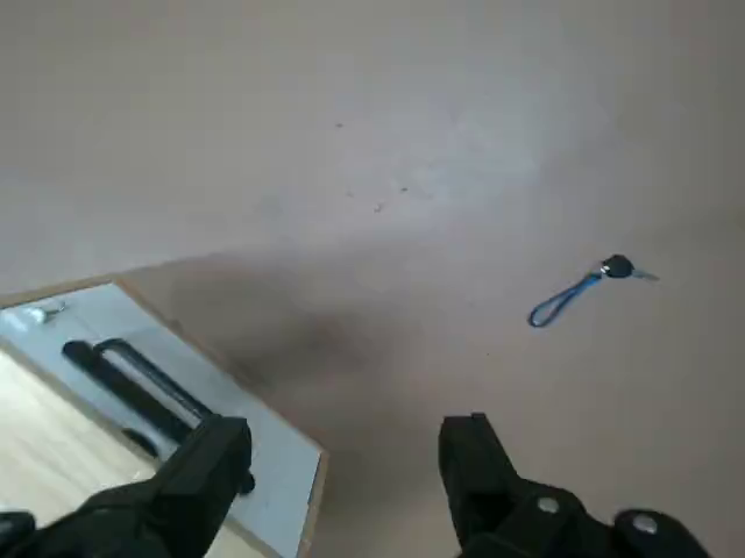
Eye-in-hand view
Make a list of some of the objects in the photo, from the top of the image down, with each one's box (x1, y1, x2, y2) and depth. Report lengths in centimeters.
- key with blue lanyard: [527, 255, 659, 328]; 52.7 cm
- white wooden drawer: [0, 284, 321, 558]; 48.2 cm

